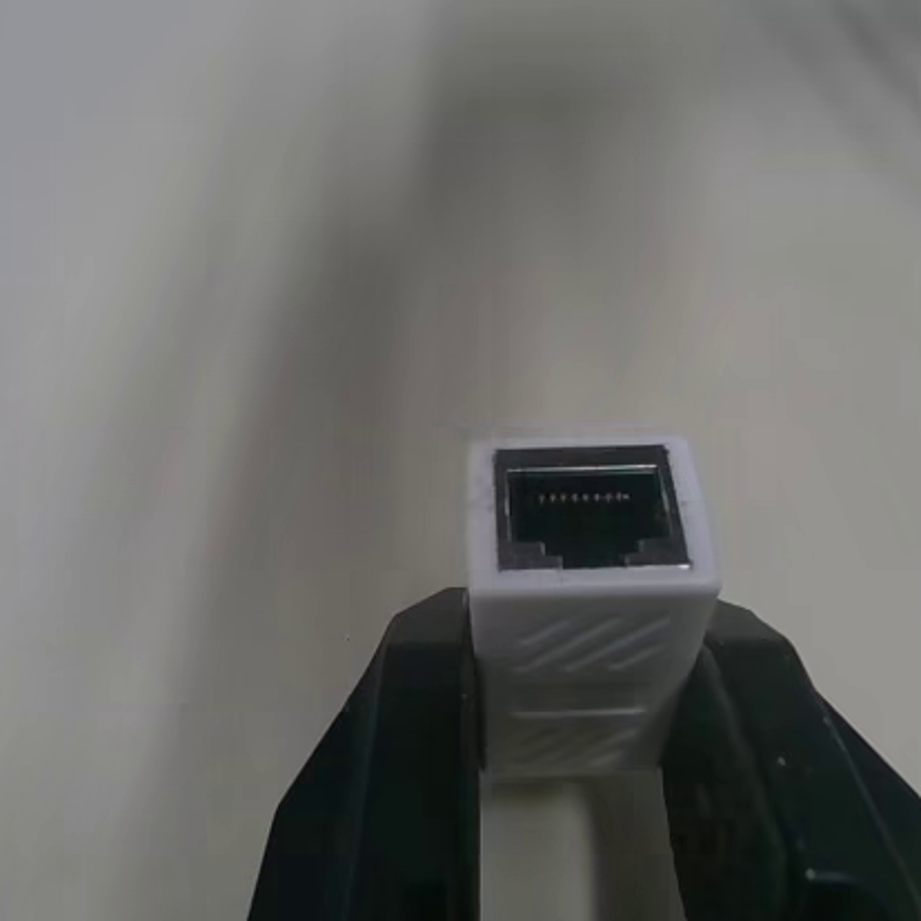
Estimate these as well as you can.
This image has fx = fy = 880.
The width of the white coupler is 21mm.
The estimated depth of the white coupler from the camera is 73mm.
